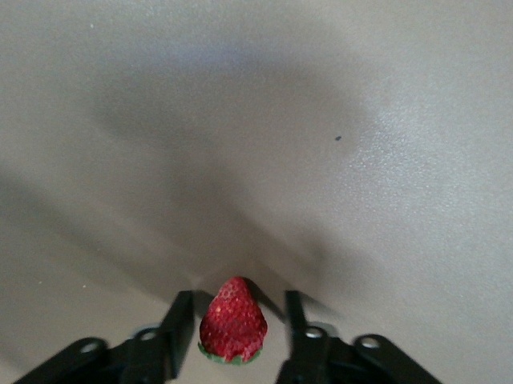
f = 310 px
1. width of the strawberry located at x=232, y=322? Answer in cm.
2.7
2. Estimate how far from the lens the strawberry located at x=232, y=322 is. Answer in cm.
13.2
